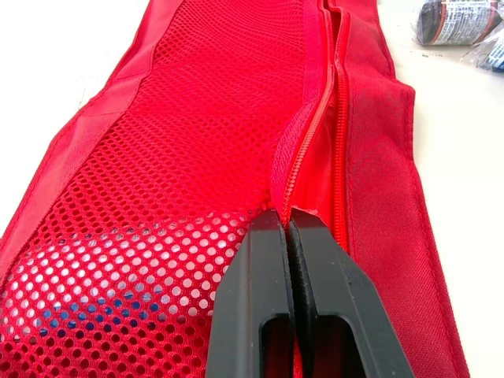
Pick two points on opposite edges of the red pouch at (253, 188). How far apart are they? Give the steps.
True size: about 18.5 cm
Edge pixels: (28, 188), (420, 188)
Size in pixels = 420 - 28 = 392 px
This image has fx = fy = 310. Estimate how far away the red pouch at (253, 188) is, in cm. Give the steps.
Depth = focal length * true size / size in pixels = 310 * 18.5 / 392 = 14.6 cm
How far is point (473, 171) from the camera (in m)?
0.151
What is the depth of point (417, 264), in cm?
11.6
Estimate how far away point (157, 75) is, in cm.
16.9
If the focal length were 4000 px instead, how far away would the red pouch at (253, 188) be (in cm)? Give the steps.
Depth = focal length * true size / size in pixels = 4000 * 18.5 / 392 = 188.8 cm
